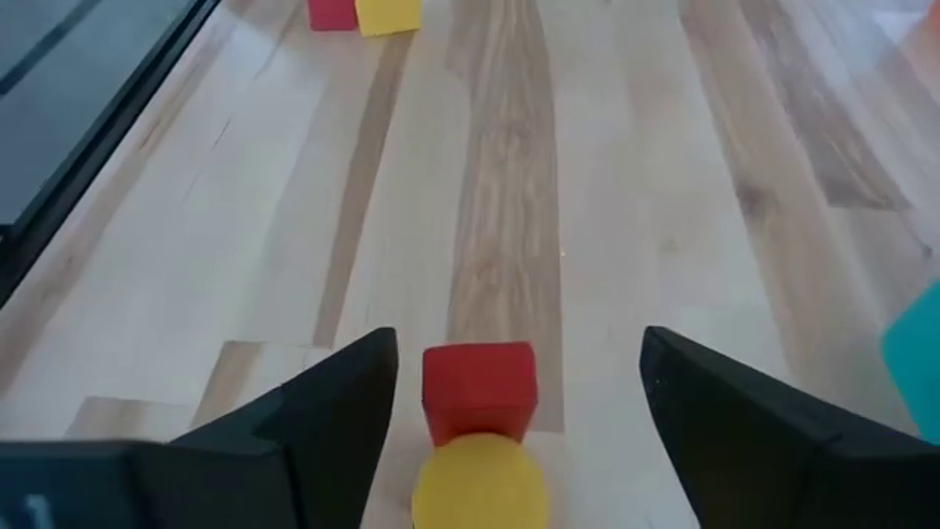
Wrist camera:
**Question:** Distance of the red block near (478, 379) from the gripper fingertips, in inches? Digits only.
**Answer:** 0.6

